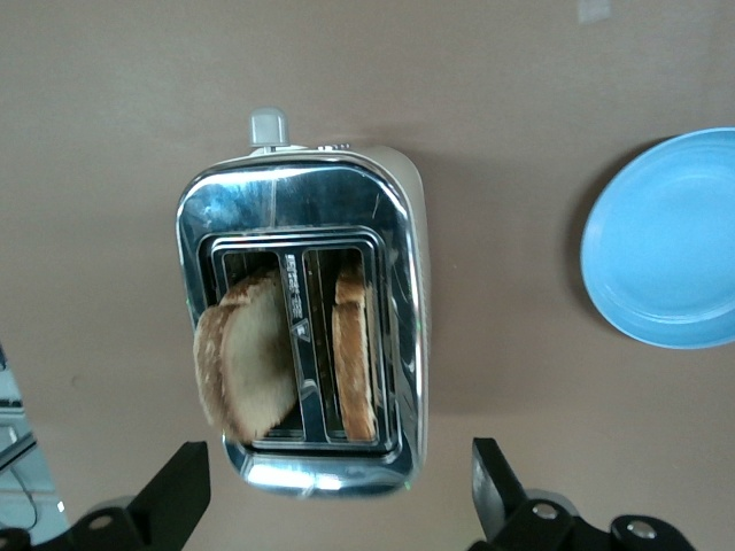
Judging by depth from the camera, is the blue plate @ <659, 230> closer or farther than the toaster?
Answer: farther
Does moving the blue plate @ <659, 230> to where the slice is mean moving it farther from the camera or closer to the camera?
Answer: closer
Looking at the frame, which way is the slice from the toaster, up or down?
Answer: down
In this wrist-camera shot, is the blue plate @ <659, 230> to the right or the left of the toaster?
Answer: right
Imagine someone sliding the slice over to the blue plate @ <659, 230>. Right or left, in the image?
Answer: right
When the slice is moved to the blue plate @ <659, 230>, is the motion up or down in the image?
Answer: up
